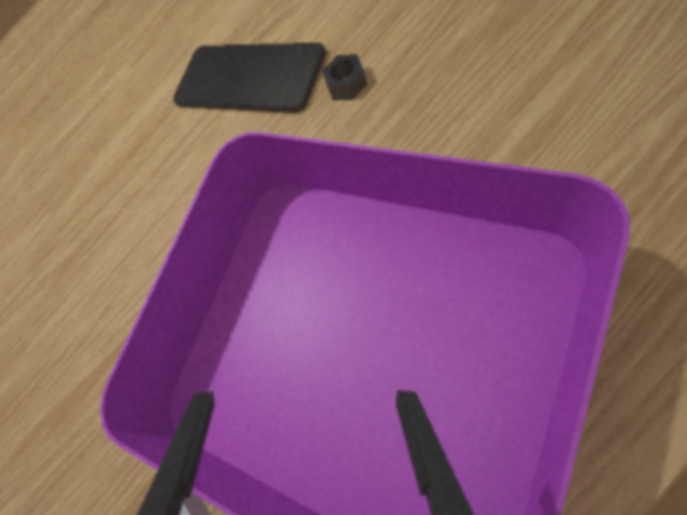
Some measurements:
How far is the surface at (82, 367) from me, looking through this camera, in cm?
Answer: 33 cm
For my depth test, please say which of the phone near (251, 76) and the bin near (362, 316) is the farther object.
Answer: The phone
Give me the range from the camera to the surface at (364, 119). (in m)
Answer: 0.35 m
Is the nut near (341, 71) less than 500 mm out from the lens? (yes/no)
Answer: Yes
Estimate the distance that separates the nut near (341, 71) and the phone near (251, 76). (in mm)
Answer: 89 mm
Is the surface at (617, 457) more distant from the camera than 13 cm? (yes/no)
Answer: Yes
